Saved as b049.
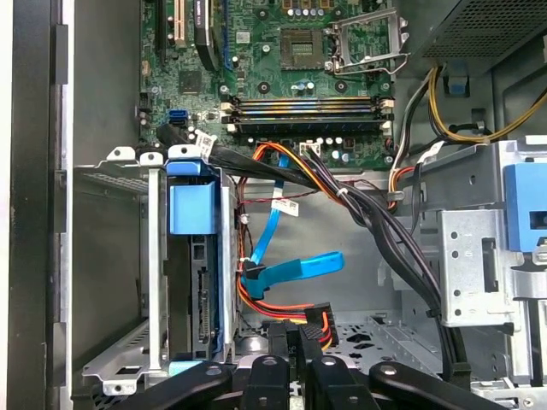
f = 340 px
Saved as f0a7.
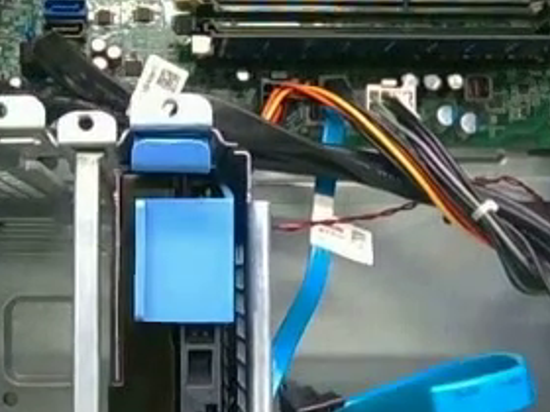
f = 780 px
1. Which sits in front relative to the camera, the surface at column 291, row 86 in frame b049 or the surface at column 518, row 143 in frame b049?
the surface at column 518, row 143 in frame b049
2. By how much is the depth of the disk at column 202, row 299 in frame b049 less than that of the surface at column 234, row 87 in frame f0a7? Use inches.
4.8 in
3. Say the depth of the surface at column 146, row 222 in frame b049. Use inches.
13.1 in
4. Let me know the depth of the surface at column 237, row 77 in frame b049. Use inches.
12.9 in
